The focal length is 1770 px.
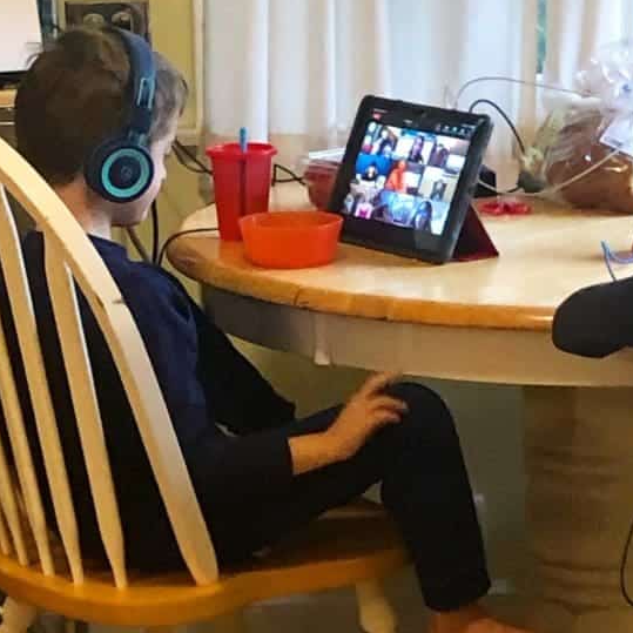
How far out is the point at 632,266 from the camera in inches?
78.6

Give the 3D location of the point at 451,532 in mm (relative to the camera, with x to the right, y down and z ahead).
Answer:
(150, 240, 1972)

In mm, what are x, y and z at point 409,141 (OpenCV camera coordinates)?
(112, -211, 2134)

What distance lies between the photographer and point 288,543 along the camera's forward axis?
203cm

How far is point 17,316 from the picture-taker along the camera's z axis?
70.4 inches

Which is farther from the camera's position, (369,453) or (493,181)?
(493,181)

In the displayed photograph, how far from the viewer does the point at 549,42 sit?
2601 mm

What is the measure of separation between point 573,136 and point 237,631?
79 cm

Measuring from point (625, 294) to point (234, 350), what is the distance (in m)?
0.66

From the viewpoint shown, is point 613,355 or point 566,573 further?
point 566,573

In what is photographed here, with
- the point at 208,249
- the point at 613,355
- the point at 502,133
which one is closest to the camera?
the point at 613,355

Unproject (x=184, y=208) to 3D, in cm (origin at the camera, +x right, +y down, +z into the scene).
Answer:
(-20, -17, 274)

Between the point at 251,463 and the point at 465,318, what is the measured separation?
0.90ft

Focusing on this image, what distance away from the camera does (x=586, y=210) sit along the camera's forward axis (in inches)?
92.1

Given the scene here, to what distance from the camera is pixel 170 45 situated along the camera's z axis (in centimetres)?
271

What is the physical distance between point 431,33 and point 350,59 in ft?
0.42

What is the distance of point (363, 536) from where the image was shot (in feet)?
6.67

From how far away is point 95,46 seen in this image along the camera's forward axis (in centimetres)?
197

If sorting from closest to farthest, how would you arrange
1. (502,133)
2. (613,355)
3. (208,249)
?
(613,355)
(208,249)
(502,133)

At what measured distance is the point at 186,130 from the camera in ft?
8.89

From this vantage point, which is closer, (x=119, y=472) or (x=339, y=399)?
(x=119, y=472)

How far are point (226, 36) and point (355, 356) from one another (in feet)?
2.86

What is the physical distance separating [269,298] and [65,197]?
0.83 feet
